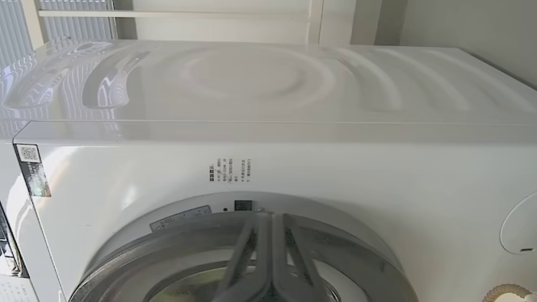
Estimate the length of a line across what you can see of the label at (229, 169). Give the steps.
Actual span ≈ 4.5 cm
Endpoints: (208, 169), (251, 169)
Span in pixels = 251 − 208 = 43 px
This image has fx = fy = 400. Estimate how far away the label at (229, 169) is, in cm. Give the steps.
Distance from the camera = focal length × actual span / span in pixels = 400 × 4.5 / 43 = 41.9 cm
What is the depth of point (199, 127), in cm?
42.8
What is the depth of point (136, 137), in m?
0.41
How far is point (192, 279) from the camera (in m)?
0.49
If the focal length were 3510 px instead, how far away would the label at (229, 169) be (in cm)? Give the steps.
Distance from the camera = focal length × actual span / span in pixels = 3510 × 4.5 / 43 = 367.3 cm
